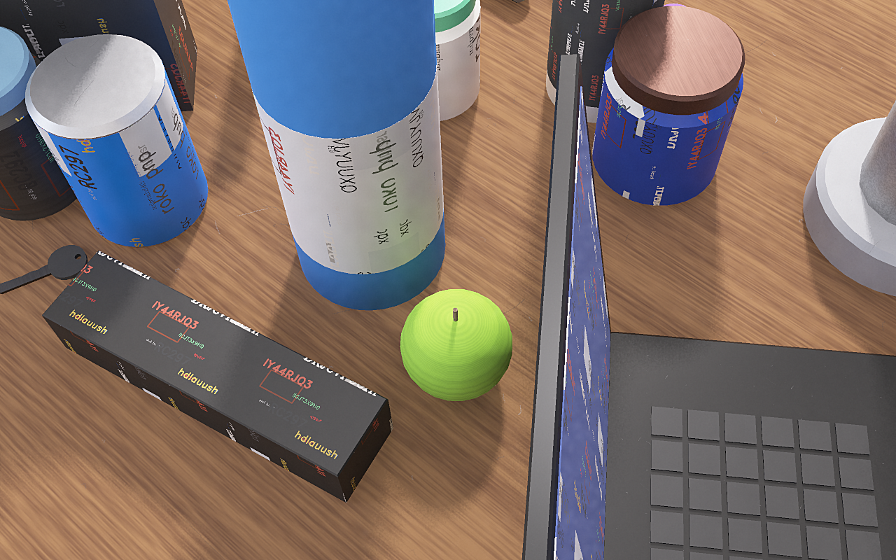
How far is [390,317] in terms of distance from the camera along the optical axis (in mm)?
580

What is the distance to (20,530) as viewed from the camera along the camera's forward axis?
0.52 m

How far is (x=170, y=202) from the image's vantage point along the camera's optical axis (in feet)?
1.91

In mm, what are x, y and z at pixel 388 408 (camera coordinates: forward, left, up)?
(518, 31, -66)

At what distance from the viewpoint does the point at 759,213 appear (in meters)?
0.61

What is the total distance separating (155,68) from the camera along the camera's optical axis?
0.54m

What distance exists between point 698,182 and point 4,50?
40.1 centimetres

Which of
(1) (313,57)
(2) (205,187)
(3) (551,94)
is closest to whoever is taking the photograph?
(1) (313,57)

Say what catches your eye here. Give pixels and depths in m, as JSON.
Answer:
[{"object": "key", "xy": [55, 267], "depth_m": 0.600}, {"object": "can", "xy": [119, 138], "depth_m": 0.524}]

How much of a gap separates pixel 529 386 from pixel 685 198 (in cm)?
15.5

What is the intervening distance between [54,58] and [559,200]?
13.03 inches

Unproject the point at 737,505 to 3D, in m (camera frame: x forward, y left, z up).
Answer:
(0.504, -0.145, -0.113)

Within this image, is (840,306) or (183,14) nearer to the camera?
(840,306)

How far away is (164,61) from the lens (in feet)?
2.05

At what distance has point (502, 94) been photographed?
0.67m

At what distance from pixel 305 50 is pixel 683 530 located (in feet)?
0.96

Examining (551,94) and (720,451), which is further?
(551,94)

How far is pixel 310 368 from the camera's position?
0.52m
